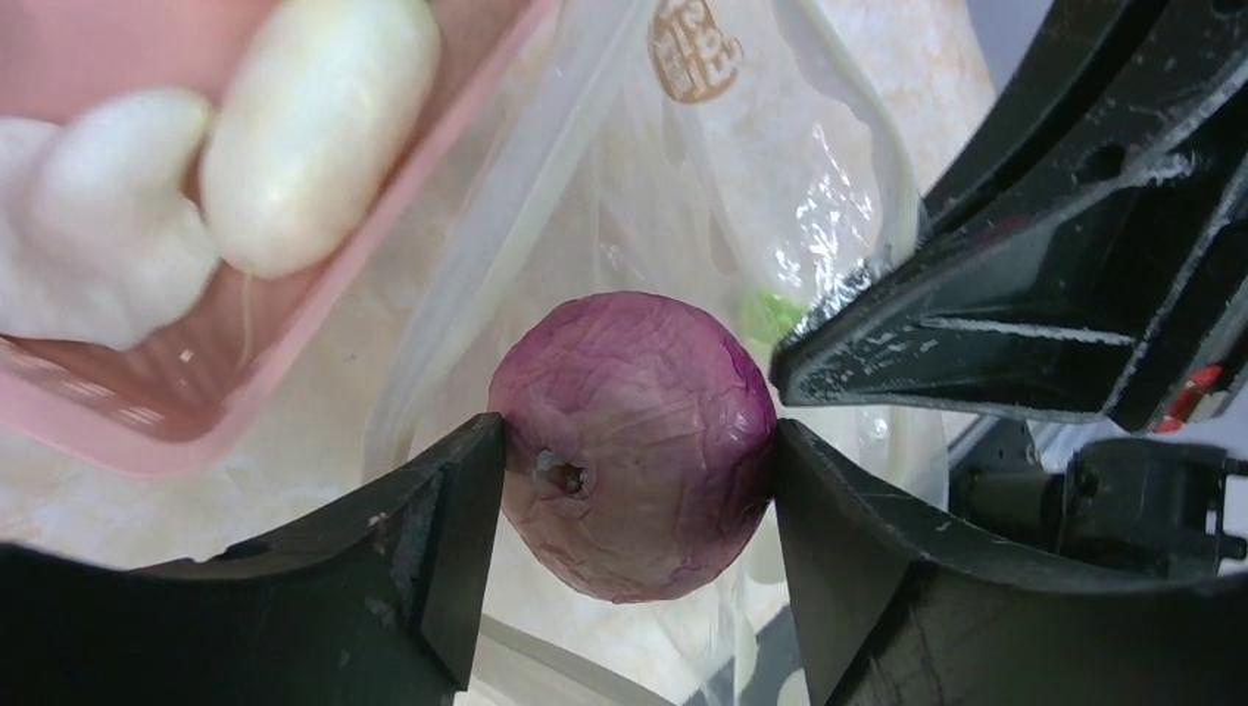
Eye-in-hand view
In terms of the image's left and right, which way does the purple onion go to reach the pink basket at x=71, y=66?

left

Assess: is the purple onion too wide for a finger spread of 80 mm?

no

Would a robot that picked up the purple onion and carried it to the pink basket at x=71, y=66 need to move it farther from the camera or closer to the camera?

farther

Which way does the purple onion have to go in the picture to reach the pink basket at x=71, y=66? Up or down?

up

